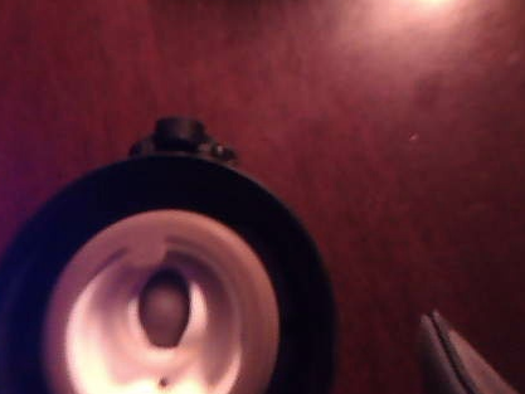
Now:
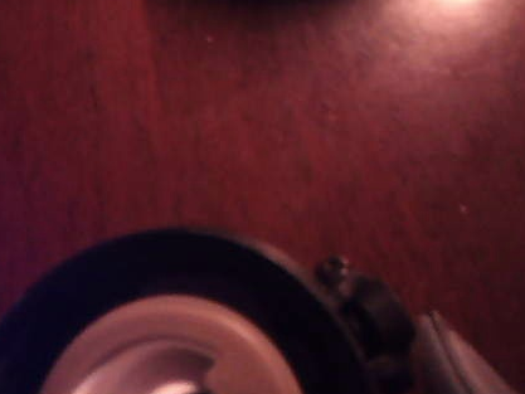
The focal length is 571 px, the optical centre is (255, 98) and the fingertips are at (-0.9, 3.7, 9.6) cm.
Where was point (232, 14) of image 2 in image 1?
out of view
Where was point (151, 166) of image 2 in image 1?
[152, 109]
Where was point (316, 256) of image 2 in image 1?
[292, 177]
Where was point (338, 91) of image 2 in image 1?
[309, 46]
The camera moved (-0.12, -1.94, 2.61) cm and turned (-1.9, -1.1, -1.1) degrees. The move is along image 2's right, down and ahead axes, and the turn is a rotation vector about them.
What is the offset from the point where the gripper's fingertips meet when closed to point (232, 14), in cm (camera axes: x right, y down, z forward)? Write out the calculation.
Same point in image 1: out of view, so can't triangulate
Estimated depth ≈ 15.6 cm
Right of the camera = (x − centre x) × depth ÷ focal length = (232 − 255) × 15.6 ÷ 571 = -0.6 cm
Down from the camera = (y − centre y) × depth ÷ focal length = (14 − 98) × 15.6 ÷ 571 = -2.3 cm
From the fingertips = (right, down, depth) − fingertips = (-0.6, -2.3, 15.6) − (-0.9, 3.7, 9.6) = (0.3, -6.0, 6.0) cm
Is that point where the fingertips would close? no
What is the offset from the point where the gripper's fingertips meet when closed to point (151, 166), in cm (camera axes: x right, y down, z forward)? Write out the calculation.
Same point in image 1: (152, 109)
Lens distortion: small
Corrected for the turn = (152, 109) rotated by (1.9, 1.1, 1.1) degrees = (163, 88)
Shift in y = 88 − 166 = -78 px
Pixels from centre = 88 − 98 = -10 px
Depth = (focal length × move down − pixels from centre × move ahead) ÷ shift = (571 × (-1.94) − (-10) × 2.61) ÷ (-78) = (-1107.74 − (-26.1)) ÷ (-78) = -1081.64 ÷ (-78) = 13.9 cm
Right of the camera = (x − centre x) × depth ÷ focal length = (151 − 255) × 13.9 ÷ 571 = -2.5 cm
Down from the camera = (y − centre y) × depth ÷ focal length = (166 − 98) × 13.9 ÷ 571 = 1.7 cm
From the fingertips = (right, down, depth) − fingertips = (-2.5, 1.7, 13.9) − (-0.9, 3.7, 9.6) = (-1.6, -2.0, 4.3) cm
Is that point where the fingertips would close? no
